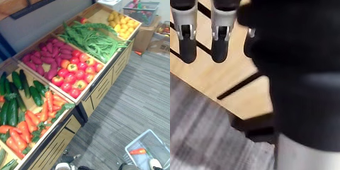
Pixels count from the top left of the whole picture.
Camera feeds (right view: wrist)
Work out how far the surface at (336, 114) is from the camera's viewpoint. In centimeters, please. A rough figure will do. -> roughly 7 cm
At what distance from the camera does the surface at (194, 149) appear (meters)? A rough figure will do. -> roughly 0.63 m
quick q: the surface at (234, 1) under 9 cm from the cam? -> no
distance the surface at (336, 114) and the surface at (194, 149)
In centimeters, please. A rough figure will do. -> roughly 63 cm
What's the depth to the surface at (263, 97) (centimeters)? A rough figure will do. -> roughly 51 cm
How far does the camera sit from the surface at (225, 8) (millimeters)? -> roughly 138 mm
